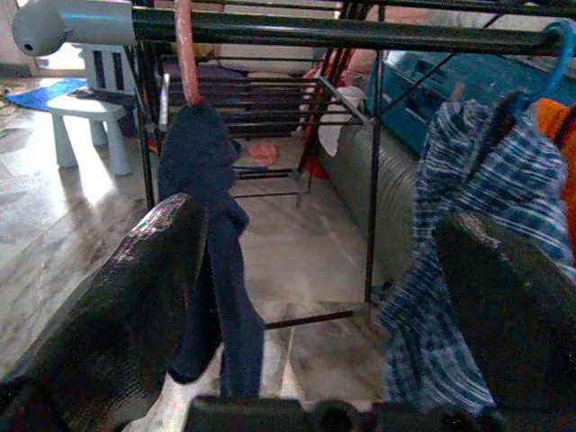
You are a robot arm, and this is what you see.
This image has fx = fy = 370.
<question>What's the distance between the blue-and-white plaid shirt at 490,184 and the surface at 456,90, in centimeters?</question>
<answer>54.3 cm</answer>
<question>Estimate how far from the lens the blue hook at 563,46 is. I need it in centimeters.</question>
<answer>27.5 cm</answer>
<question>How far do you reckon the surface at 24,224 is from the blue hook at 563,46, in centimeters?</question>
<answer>145.3 cm</answer>
